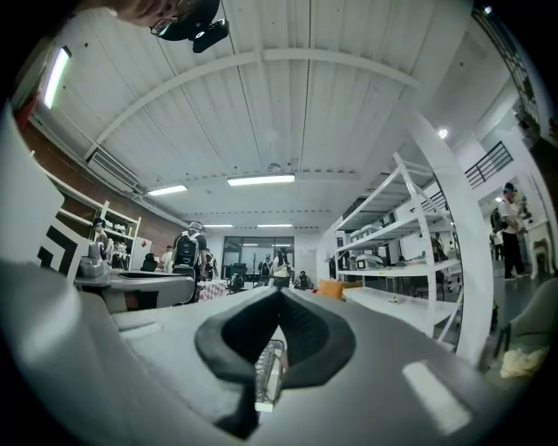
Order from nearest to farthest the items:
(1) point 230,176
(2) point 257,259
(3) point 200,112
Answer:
(3) point 200,112, (1) point 230,176, (2) point 257,259

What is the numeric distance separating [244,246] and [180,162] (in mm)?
4386

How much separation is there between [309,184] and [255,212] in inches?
90.93

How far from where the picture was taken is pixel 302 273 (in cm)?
444.3

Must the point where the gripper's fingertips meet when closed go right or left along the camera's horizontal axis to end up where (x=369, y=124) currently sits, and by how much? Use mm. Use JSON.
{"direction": "right", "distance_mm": 1288}

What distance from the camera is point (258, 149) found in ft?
6.62

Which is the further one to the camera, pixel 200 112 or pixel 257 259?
pixel 257 259

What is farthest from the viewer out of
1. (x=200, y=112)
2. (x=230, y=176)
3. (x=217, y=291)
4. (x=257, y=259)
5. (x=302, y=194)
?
(x=257, y=259)

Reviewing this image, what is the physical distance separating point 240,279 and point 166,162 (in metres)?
4.01

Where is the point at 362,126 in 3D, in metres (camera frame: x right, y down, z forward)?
(1.194, -1.394, 1.471)

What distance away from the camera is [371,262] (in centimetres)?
171.1

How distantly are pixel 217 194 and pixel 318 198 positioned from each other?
2.79 m

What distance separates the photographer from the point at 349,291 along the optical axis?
2110 millimetres

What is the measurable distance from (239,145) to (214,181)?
3.717 feet

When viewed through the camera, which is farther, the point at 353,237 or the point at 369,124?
the point at 353,237

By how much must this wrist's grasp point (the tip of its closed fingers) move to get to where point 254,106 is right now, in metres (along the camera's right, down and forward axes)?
(-0.322, -1.526, 1.226)

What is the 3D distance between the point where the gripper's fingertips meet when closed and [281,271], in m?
3.35

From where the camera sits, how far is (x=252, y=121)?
153.3cm

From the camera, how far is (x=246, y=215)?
4.72 m

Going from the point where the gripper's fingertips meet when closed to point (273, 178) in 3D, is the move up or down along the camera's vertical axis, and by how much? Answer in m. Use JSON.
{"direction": "up", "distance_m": 0.809}

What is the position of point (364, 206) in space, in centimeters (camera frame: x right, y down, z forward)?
(113.2, -20.8, 157.1)

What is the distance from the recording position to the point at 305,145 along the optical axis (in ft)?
6.33

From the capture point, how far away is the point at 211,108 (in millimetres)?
1282

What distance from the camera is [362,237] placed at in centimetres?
188.7

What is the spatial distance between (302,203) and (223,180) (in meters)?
2.25

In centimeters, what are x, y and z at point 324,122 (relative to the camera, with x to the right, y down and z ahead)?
(61.9, -138.8, 150.8)

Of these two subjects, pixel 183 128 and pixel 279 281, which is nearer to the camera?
pixel 183 128
